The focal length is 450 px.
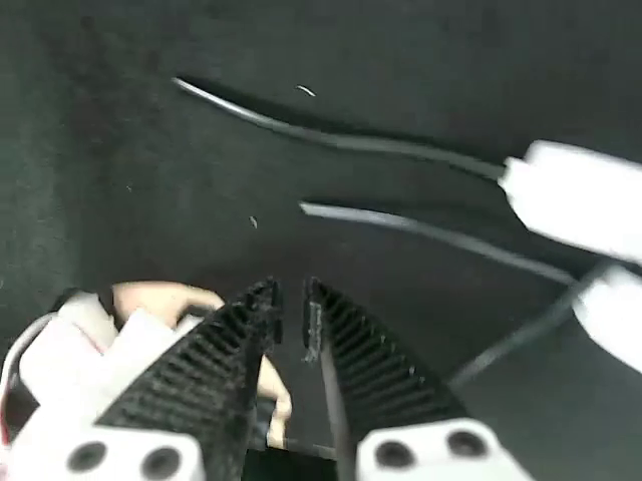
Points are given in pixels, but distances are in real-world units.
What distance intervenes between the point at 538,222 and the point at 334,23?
0.12 metres

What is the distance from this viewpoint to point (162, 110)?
17.8 centimetres

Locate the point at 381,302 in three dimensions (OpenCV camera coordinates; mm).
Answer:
(32, 32, 216)

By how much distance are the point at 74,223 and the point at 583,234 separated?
0.22m

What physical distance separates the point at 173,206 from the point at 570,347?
198 millimetres

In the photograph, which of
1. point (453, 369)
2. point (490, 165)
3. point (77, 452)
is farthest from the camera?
point (453, 369)

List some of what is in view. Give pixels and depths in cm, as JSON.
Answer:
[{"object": "white plug", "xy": [582, 195], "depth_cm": 18.3}]

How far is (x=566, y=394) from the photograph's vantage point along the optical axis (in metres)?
0.24

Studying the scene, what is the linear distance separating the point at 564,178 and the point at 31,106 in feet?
0.70

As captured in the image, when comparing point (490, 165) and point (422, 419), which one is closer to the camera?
point (422, 419)

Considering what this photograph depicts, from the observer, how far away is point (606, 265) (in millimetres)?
200

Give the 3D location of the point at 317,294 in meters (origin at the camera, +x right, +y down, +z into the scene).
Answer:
(0.001, 0.017, 0.127)

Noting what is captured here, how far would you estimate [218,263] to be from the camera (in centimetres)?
20.9

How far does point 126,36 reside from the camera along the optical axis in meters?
0.17

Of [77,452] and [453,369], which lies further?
[453,369]

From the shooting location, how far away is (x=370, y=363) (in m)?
0.10

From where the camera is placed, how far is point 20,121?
18.3cm

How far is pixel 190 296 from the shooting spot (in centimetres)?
22.0
